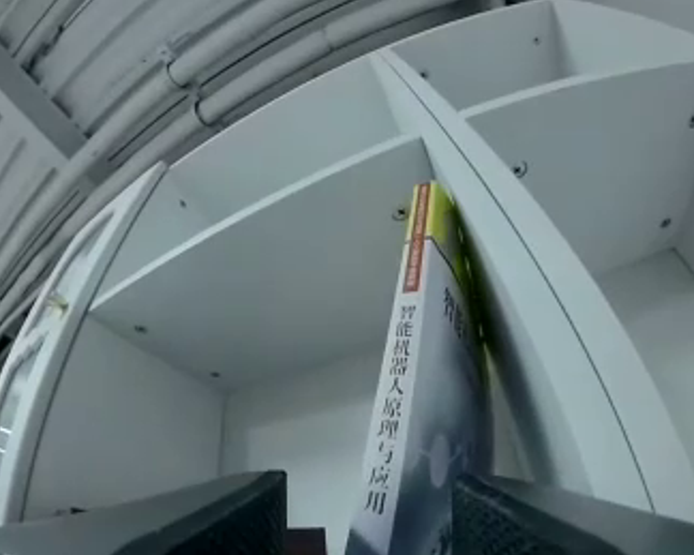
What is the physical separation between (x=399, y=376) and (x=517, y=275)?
0.065 meters

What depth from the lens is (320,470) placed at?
1.115 feet

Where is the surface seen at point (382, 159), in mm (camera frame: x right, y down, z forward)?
(25, -87, 232)

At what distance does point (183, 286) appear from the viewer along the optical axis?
306mm

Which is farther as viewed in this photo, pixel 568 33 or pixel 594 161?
pixel 568 33

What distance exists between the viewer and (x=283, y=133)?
517 mm

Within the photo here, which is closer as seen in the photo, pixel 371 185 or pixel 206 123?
pixel 371 185

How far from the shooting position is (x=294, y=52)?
91.2cm

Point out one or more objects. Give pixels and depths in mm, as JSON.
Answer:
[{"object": "book", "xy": [416, 466], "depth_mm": 100}, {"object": "shelf", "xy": [300, 238], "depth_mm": 279}]

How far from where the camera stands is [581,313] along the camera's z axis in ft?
0.326

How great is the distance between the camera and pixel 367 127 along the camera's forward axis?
51.2cm

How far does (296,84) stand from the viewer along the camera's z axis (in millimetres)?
1025

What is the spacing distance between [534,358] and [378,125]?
0.487 m

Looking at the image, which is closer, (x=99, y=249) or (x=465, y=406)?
(x=465, y=406)

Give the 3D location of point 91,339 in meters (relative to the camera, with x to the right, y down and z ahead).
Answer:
(-0.289, 0.064, 0.310)

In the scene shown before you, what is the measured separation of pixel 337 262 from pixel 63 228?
66.05 inches

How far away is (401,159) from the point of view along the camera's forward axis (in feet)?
0.765

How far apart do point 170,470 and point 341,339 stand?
0.878 ft
